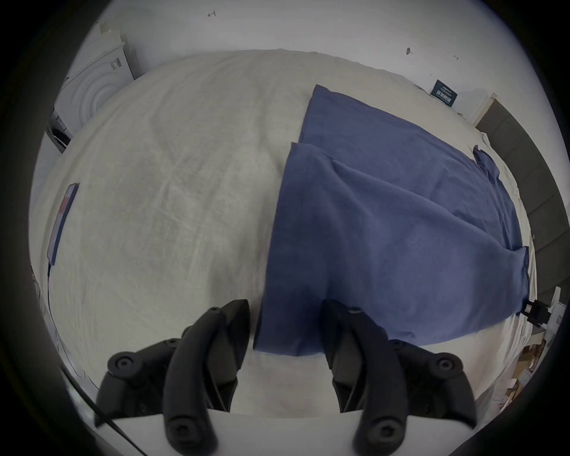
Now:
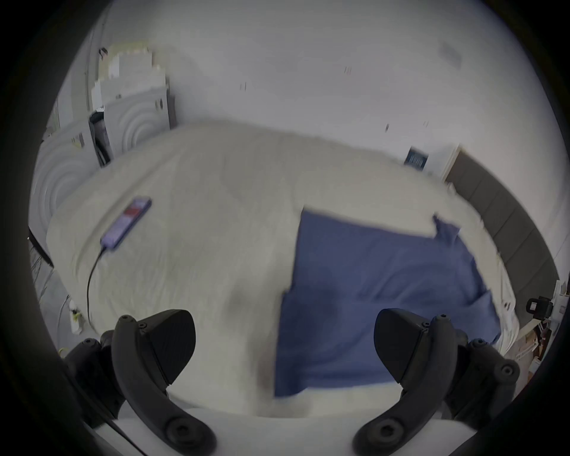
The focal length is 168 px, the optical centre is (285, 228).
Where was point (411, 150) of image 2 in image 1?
[438, 82]
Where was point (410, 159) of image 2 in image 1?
[437, 93]
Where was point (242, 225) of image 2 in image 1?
[154, 193]
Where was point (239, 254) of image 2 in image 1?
[142, 261]
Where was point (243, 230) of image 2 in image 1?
[154, 204]
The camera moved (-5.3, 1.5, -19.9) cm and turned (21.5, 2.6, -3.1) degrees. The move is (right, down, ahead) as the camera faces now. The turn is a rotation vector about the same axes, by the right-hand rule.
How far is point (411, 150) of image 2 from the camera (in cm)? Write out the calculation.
Same point in image 1: (438, 82)
Lens distortion: too large to triangulate
Estimated depth ≈ 87.6 cm
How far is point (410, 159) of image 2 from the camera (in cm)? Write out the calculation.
Same point in image 1: (437, 93)
Lens distortion: too large to triangulate
Estimated depth ≈ 92.4 cm
